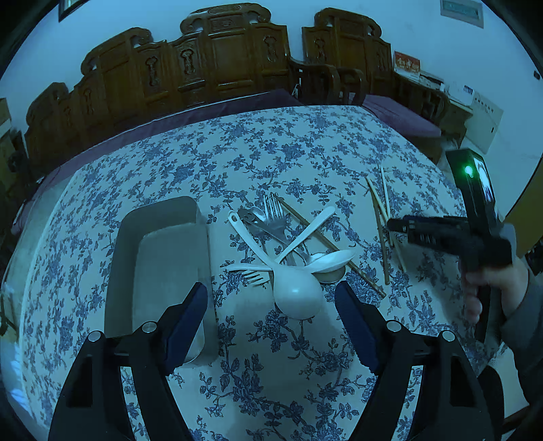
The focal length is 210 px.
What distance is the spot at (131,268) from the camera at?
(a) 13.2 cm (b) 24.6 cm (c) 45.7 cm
b
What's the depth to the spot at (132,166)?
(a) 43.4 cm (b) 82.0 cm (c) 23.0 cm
a
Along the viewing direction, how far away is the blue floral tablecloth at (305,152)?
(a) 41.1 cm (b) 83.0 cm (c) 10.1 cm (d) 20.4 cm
a
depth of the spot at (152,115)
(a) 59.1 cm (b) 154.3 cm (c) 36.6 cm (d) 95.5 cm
d
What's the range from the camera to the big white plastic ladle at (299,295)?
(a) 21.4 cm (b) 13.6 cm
a
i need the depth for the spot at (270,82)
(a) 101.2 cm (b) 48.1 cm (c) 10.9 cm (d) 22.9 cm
a
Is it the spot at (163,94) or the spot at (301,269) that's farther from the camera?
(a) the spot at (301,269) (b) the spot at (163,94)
b
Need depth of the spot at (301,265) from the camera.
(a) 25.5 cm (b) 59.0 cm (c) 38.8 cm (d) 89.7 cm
a
